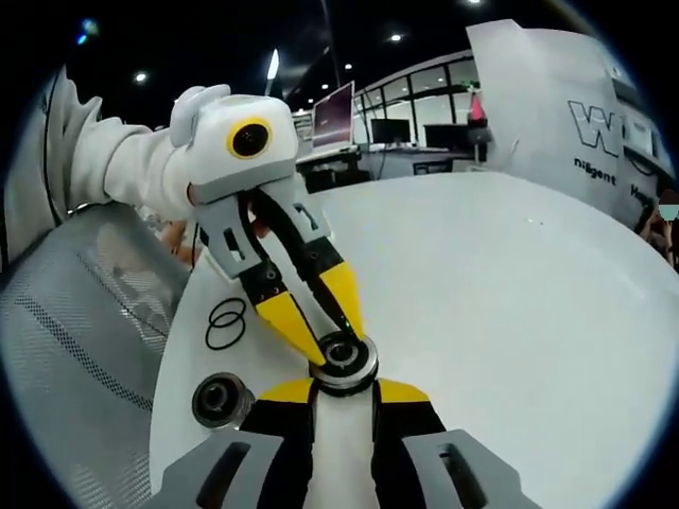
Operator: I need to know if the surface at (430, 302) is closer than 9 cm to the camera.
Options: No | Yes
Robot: No
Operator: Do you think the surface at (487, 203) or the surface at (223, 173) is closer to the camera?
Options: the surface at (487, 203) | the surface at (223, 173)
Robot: the surface at (223, 173)
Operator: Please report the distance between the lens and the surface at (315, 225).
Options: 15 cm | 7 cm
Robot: 15 cm
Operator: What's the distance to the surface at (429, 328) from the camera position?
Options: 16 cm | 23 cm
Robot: 16 cm
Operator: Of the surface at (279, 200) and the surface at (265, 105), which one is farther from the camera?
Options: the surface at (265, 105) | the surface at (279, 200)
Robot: the surface at (279, 200)
